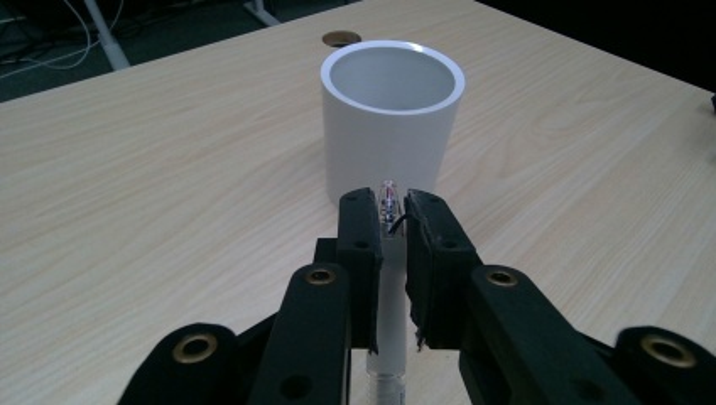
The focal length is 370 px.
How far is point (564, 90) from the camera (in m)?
0.399
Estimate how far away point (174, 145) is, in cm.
31.4
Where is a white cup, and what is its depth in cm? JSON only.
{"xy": [394, 83], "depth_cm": 26.2}
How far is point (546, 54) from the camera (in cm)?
45.6
